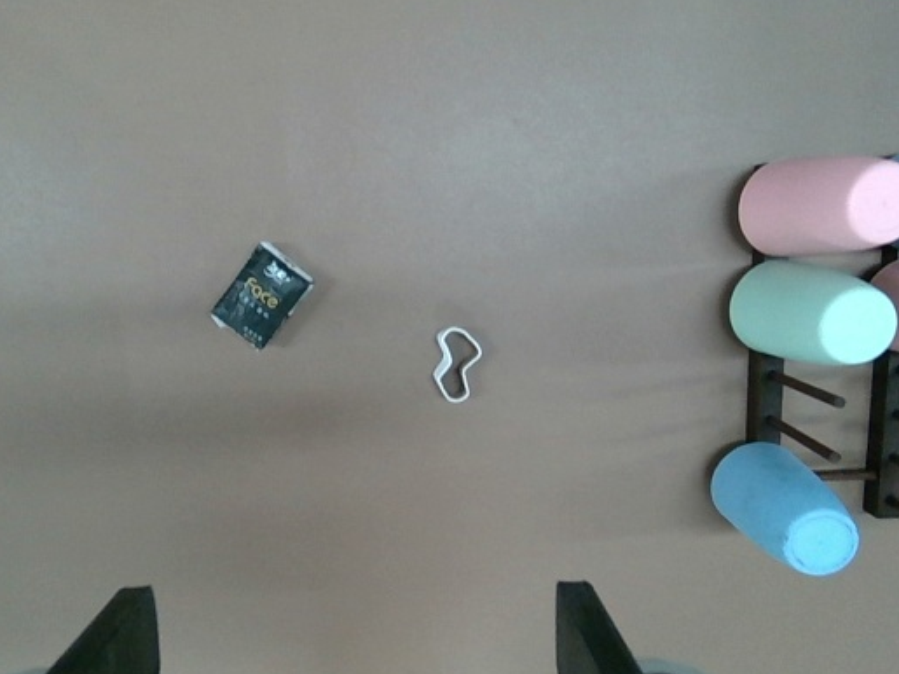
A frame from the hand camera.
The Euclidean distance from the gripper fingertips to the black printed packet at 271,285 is 44 centimeters.
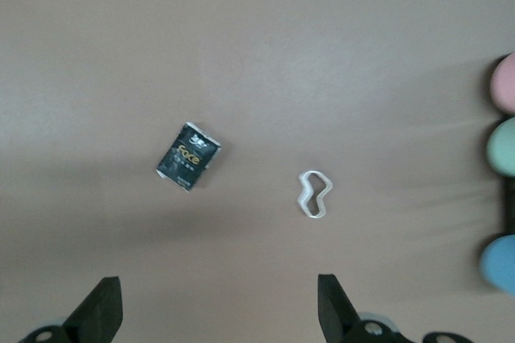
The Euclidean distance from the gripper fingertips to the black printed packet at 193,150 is 29 centimeters.
